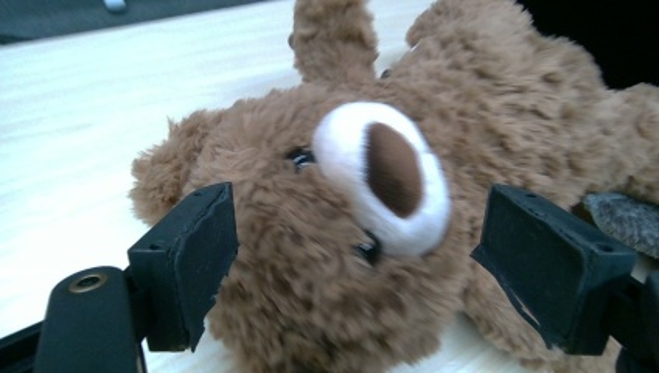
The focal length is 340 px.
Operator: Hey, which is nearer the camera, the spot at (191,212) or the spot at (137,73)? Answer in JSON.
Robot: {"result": "spot at (191,212)"}
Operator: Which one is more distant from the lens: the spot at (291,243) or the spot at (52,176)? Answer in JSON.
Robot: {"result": "spot at (52,176)"}
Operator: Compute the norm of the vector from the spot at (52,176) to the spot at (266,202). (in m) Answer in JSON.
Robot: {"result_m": 0.189}
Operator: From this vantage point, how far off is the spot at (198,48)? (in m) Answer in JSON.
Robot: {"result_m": 0.311}
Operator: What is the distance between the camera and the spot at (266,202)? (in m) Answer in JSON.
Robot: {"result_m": 0.119}
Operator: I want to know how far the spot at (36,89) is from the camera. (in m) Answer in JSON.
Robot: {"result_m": 0.259}
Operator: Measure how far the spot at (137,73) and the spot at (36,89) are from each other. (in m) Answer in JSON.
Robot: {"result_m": 0.072}
